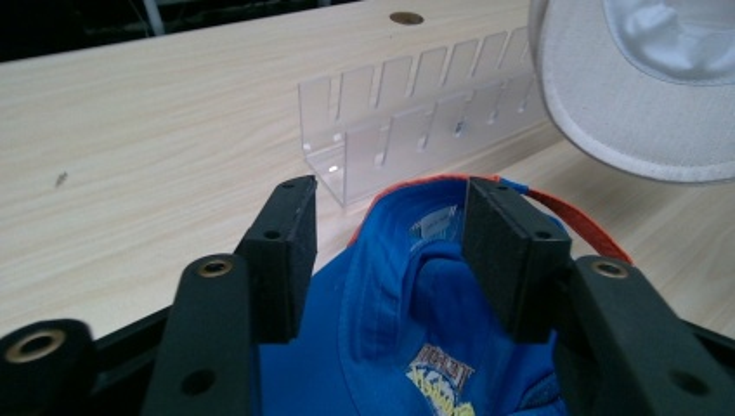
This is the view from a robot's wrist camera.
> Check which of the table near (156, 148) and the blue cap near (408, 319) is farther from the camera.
The table
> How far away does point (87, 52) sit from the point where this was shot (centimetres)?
Around 41.4 cm
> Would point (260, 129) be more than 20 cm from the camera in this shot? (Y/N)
Y
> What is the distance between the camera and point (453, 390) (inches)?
Around 7.5 in
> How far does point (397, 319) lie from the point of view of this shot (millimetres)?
Around 187 mm
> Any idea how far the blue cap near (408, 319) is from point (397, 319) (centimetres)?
Around 2.0 cm
